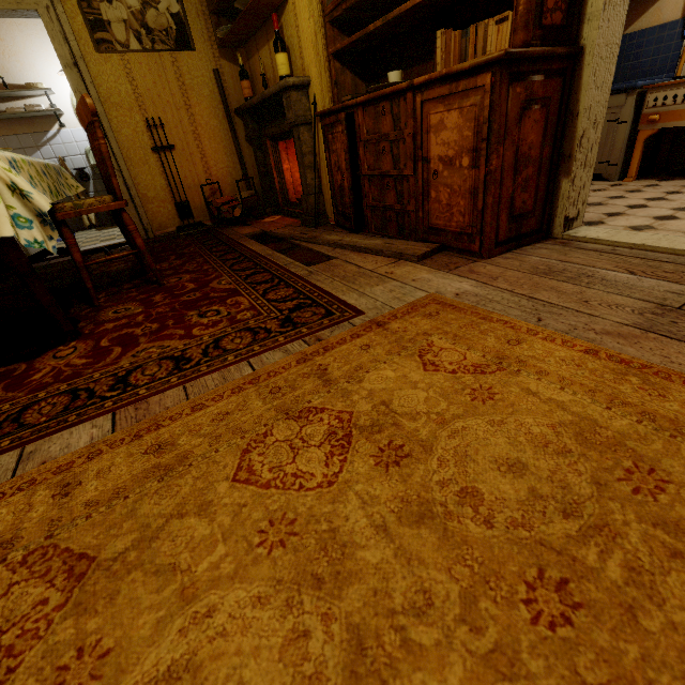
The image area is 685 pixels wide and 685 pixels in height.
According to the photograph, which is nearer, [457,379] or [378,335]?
[457,379]

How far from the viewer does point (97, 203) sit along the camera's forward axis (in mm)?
2062

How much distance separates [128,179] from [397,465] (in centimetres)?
457

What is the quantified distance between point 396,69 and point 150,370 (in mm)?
2877

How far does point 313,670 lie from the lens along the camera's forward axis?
1.70 feet

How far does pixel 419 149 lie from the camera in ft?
6.98

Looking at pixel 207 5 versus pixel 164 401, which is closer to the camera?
pixel 164 401

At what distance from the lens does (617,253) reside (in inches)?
71.8

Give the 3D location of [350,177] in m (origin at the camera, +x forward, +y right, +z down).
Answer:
(2.75, 0.06, -1.33)

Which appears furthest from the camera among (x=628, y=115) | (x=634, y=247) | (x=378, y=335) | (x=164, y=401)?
(x=628, y=115)

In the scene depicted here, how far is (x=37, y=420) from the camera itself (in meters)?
1.19

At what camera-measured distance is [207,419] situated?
1065mm

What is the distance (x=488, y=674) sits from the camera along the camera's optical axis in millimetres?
490

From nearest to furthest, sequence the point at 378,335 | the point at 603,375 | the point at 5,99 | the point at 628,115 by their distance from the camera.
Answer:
the point at 603,375 → the point at 378,335 → the point at 628,115 → the point at 5,99

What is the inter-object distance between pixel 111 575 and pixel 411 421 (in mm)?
743

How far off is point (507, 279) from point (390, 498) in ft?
4.50

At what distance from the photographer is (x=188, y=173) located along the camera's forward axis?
4230 mm

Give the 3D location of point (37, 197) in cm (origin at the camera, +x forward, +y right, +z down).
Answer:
(141, -125, -60)

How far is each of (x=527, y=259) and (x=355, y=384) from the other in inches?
55.5

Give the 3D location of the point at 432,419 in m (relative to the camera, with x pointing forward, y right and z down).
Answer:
(0.94, 0.25, 0.21)

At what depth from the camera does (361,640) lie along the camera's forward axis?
0.54 m

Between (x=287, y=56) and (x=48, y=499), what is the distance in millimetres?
3632

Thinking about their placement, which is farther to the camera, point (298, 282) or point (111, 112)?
point (111, 112)
